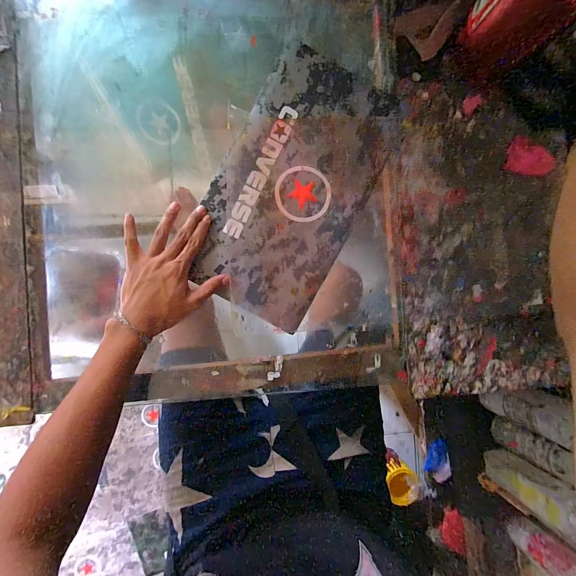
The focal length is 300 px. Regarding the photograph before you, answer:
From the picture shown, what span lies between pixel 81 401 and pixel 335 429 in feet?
1.13

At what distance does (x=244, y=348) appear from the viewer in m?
0.97

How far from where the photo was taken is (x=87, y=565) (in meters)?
0.96

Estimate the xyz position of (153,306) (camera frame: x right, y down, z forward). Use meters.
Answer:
(-0.161, 0.022, 0.362)

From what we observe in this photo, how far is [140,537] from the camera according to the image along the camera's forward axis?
975 millimetres

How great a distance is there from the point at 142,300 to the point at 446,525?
1.06m

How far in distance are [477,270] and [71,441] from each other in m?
0.55

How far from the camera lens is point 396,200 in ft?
1.42

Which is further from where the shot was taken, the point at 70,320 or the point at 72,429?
the point at 70,320

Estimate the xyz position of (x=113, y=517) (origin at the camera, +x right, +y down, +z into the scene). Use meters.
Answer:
(-0.558, 0.735, 0.971)

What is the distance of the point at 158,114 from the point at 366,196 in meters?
0.42

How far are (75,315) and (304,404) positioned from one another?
0.75 metres

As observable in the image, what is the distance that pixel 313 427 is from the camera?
477 millimetres

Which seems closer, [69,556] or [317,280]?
[317,280]

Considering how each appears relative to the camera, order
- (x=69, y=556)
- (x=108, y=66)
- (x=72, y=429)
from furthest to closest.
(x=69, y=556) → (x=108, y=66) → (x=72, y=429)

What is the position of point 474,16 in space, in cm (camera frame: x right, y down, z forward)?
(23.8, -34.6, 38.7)

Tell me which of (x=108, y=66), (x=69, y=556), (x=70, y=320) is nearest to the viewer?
(x=108, y=66)

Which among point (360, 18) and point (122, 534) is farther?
point (122, 534)

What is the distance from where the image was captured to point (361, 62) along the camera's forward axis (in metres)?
0.43

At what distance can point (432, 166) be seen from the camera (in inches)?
17.24

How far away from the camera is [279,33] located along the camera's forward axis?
421mm

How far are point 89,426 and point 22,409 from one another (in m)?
0.15

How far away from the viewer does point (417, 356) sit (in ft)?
1.41
